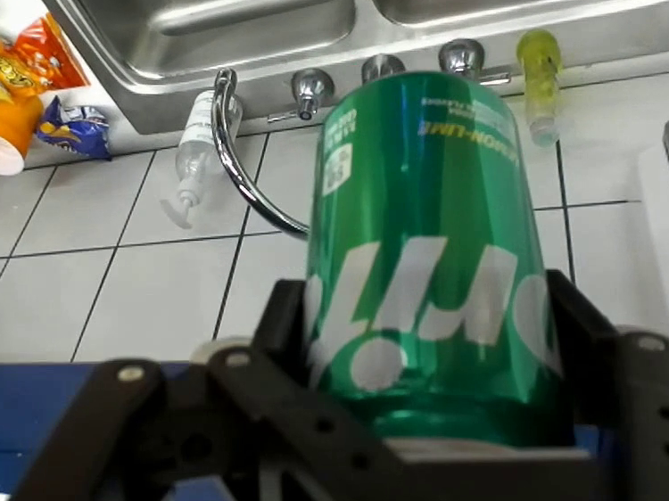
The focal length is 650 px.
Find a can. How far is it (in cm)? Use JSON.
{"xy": [423, 191], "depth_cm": 13.8}
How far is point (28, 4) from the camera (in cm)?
91.1
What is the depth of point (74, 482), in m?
0.090
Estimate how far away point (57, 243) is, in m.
1.029
